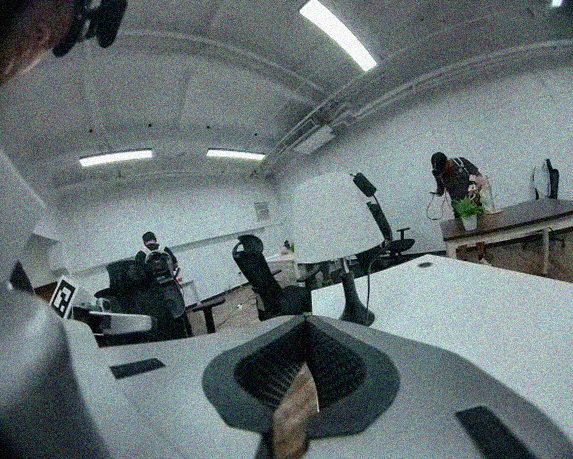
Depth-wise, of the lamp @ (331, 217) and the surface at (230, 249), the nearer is the lamp @ (331, 217).
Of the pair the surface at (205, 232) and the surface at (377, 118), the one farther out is the surface at (205, 232).
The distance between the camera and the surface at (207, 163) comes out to 3.8 meters.
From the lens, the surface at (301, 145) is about 3.4 meters away.
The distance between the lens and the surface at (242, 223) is 4.5 meters.
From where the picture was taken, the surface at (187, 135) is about 2.7 meters away.
